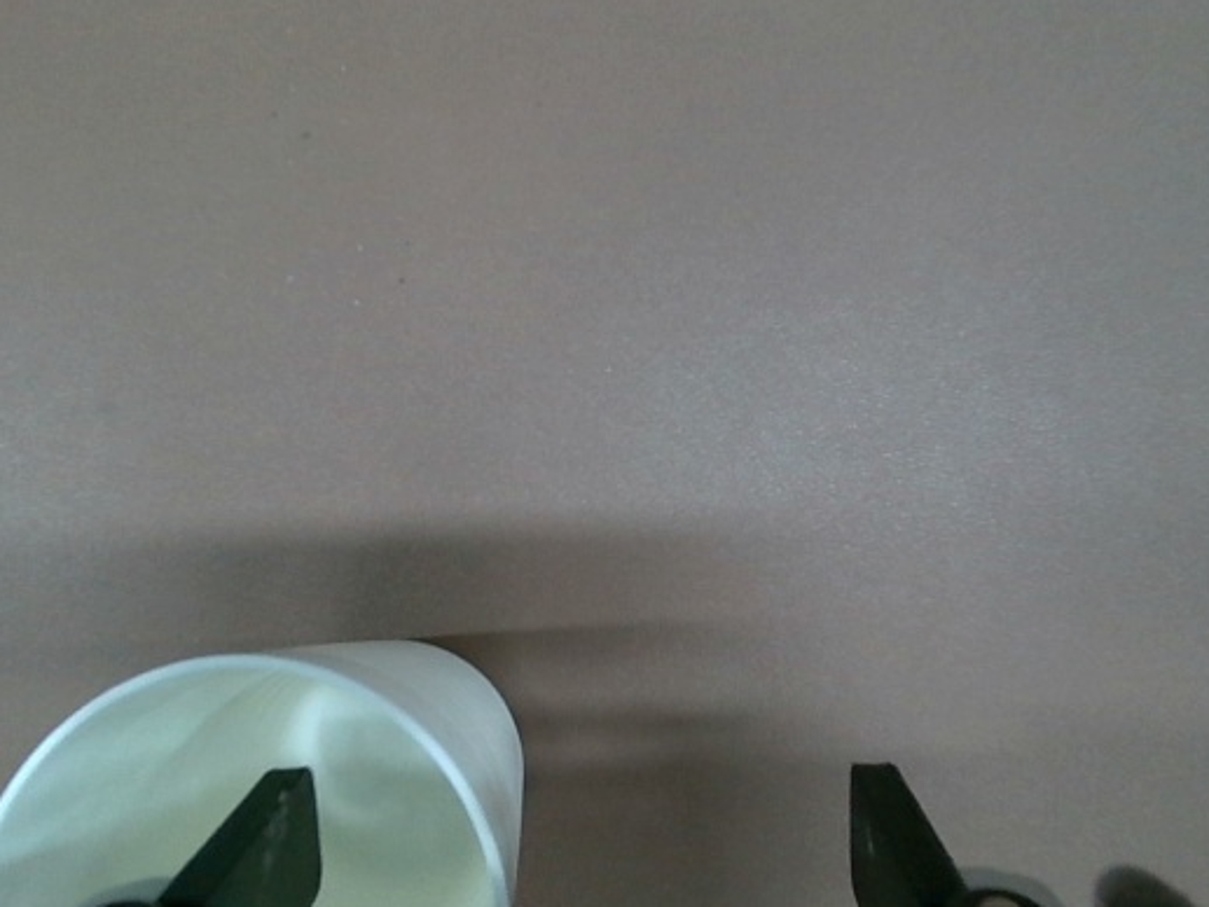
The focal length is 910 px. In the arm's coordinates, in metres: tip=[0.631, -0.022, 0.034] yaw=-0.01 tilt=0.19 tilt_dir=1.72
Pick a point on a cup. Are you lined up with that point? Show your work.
Cup: pixel (410, 795)
Going straight down, the gripper lands at: (597, 727)
Offset right in the image ≈ -0.042 m
Offset up in the image ≈ -0.014 m
Image right, in the arm's axes = (cos(yaw), sin(yaw)) = (cos(-0.01), sin(-0.01)) = (1.000, -0.010)
Image up, in the arm's axes = (-sin(yaw), cos(yaw)) = (0.010, 1.000)
Move = offset right * image right + offset up * image up = -0.042 * (1.000, -0.010) + (-0.014) * (0.010, 1.000) = (-0.042, -0.014) m
Goal = tip + move = (0.631, -0.022) + (-0.042, -0.014) = (0.589, -0.036) m
Length of the move = sqrt((-0.042)^2 + (-0.014)^2) = 0.044 m
Lined up (within 0.02 m)? 0.044 >= 0.02, so no
